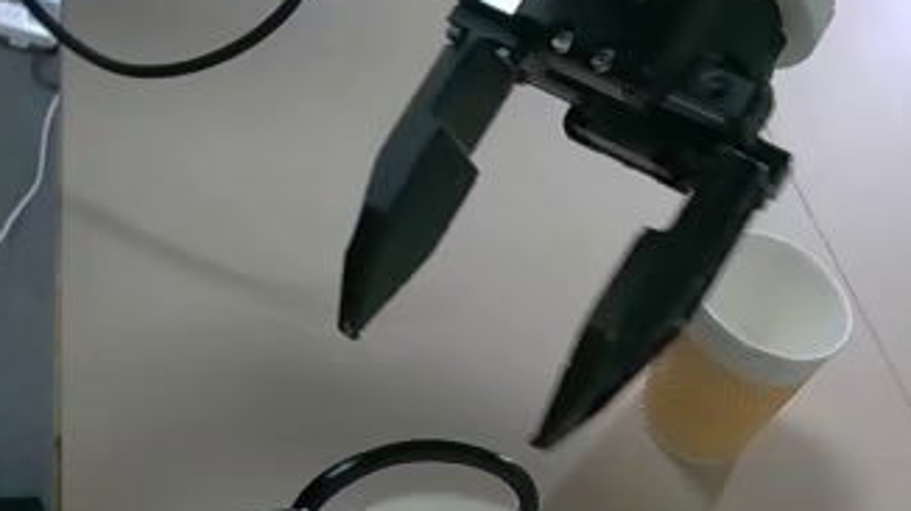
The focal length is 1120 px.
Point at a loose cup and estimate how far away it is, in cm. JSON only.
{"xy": [747, 350], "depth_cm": 42.5}
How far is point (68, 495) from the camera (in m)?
0.39
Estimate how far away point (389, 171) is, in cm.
26.5
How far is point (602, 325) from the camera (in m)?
0.26
